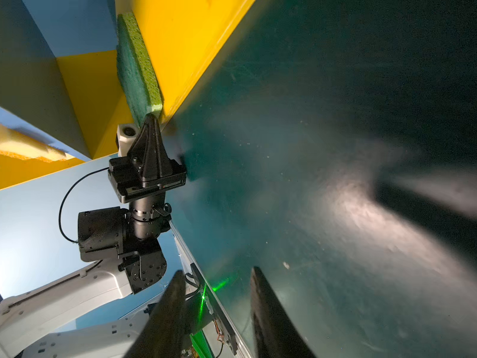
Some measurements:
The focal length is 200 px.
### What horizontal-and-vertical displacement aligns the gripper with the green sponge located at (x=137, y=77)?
9.5 cm left / 6.3 cm up

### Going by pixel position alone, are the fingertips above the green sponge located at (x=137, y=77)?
no

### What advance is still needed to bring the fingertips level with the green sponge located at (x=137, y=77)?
21.5 cm

